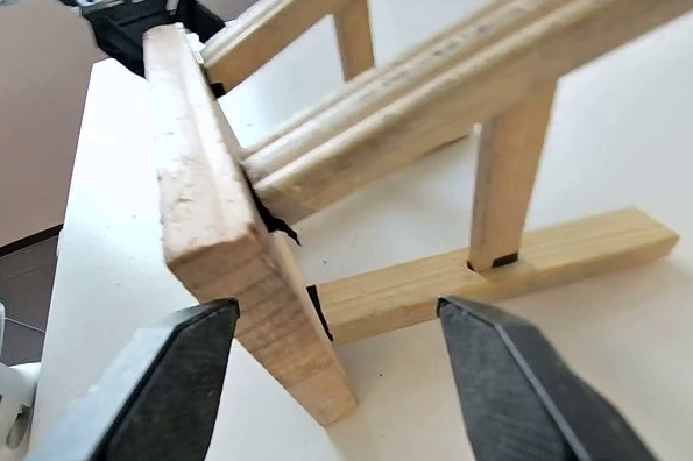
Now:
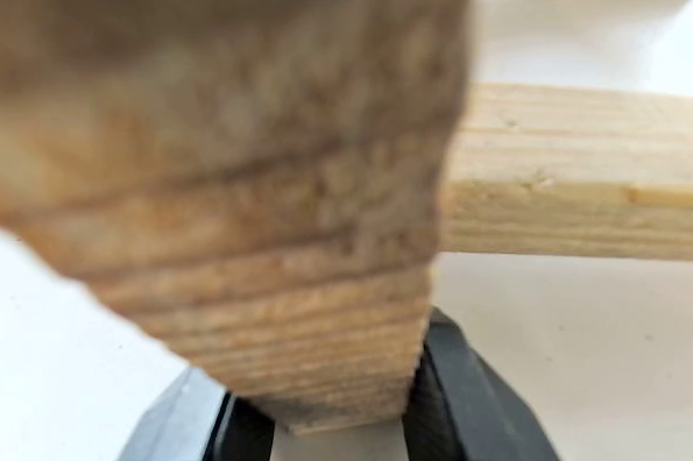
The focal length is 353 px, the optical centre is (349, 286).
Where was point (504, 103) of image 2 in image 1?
[394, 266]
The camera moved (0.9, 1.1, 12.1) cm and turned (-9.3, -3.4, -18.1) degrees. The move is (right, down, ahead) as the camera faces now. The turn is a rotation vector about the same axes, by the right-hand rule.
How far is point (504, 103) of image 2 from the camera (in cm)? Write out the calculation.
Same point in image 1: (394, 266)
Lens distortion: small
With the camera's turn undone = (394, 266) rotated by (9.3, 3.4, 18.1) degrees = (430, 227)
Shift in y = 227 − 103 = 124 px
Pixels from centre = 227 − 286 = -59 px
Depth = (focal length × move down − pixels from centre × move ahead) / shift = (353 × 1.1 − (-59) × 12.1) / 124 = (388.3 − (-713.9)) / 124 = 1102.2 / 124 = 8.9 cm
